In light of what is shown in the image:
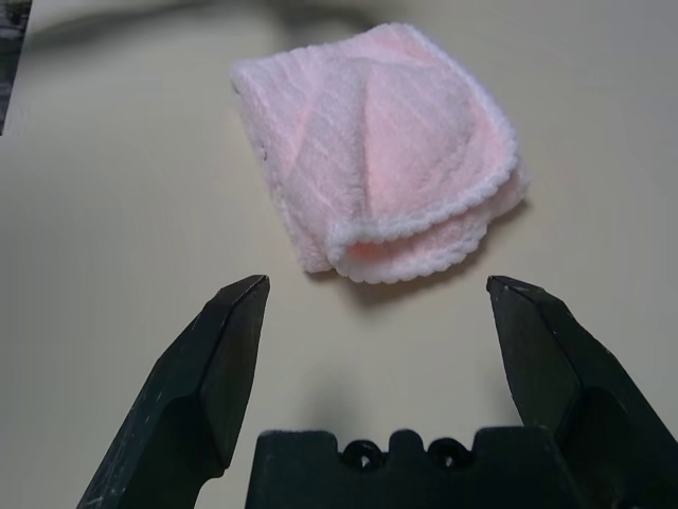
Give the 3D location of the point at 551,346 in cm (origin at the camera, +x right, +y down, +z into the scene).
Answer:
(4.7, 1.9, 8.8)

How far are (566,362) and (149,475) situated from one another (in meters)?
0.078

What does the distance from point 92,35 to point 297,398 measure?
0.330 metres

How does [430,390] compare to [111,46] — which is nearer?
[430,390]

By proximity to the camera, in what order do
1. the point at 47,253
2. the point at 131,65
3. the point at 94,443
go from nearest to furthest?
1. the point at 94,443
2. the point at 47,253
3. the point at 131,65

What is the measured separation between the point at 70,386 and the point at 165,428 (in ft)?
0.386

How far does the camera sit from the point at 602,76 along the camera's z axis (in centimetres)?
30.4

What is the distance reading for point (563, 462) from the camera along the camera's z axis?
5.8 cm

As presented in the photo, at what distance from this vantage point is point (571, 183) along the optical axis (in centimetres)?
23.5

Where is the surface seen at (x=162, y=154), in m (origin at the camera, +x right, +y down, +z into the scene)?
(-0.099, -0.059, 0.240)

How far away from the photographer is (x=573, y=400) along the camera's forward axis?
0.253ft

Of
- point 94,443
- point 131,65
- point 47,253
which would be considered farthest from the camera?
point 131,65

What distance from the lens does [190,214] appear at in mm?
213

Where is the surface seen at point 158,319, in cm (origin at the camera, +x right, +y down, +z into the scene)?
(-7.5, 2.8, 17.8)

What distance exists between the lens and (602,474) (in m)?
0.073

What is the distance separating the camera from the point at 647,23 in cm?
35.9

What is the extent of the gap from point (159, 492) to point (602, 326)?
0.188m

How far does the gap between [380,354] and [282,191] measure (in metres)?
0.097

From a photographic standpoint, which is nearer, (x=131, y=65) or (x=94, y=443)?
(x=94, y=443)

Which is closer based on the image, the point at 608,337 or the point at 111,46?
the point at 608,337

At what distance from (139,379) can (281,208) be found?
10.3cm

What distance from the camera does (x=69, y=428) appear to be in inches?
5.95

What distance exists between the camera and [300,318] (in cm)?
18.0
